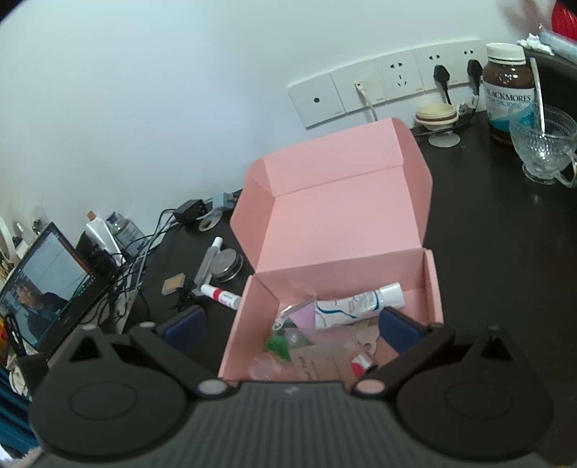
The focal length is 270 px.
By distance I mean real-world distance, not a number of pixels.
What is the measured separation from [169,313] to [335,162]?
33.3 centimetres

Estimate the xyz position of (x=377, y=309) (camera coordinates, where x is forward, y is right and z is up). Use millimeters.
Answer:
(225, 78, -59)

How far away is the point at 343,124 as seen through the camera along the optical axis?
1.583 feet

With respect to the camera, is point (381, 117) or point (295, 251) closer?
point (295, 251)

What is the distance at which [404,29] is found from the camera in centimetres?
33.5

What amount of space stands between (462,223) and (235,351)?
11.16 inches

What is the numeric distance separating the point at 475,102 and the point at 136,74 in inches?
27.71

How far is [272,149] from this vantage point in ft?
1.74

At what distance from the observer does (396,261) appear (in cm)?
22.3

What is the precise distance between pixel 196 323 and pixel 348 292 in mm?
183

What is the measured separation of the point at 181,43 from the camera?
1.227ft

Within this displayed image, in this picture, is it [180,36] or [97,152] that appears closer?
[180,36]

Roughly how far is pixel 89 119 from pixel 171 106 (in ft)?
0.82

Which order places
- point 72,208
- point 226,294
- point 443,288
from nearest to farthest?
1. point 443,288
2. point 226,294
3. point 72,208

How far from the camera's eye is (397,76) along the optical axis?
398mm

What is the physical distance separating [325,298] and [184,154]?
46.6 centimetres

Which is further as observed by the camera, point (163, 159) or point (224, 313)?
point (163, 159)

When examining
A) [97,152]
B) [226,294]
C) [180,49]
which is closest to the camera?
[226,294]

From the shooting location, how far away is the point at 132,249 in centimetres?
66.6

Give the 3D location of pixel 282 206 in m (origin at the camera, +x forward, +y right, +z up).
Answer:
(0.319, -0.009, 0.045)

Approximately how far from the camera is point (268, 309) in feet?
0.91

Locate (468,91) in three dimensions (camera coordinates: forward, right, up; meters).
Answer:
(0.390, 0.371, 0.316)

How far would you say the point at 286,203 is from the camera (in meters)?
0.32
